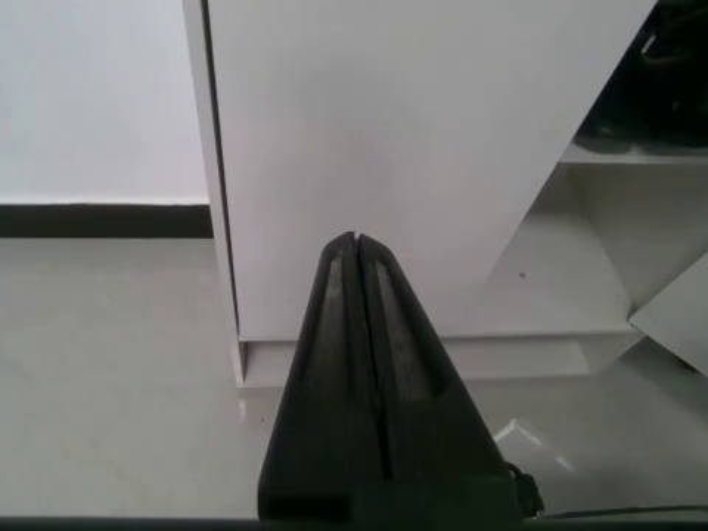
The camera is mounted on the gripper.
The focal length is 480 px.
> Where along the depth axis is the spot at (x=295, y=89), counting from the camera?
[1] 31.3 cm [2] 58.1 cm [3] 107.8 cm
[1] 31.3 cm
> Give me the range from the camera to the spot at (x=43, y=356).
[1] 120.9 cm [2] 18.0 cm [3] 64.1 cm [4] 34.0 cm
[3] 64.1 cm
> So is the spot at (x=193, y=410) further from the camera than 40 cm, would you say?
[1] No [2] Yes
[2] Yes
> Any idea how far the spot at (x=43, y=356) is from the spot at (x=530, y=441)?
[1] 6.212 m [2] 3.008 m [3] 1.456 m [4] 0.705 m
[4] 0.705 m
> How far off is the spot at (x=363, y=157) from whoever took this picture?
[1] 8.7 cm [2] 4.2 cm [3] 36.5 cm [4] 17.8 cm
[3] 36.5 cm
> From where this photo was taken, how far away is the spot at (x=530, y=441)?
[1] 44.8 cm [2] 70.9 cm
[2] 70.9 cm
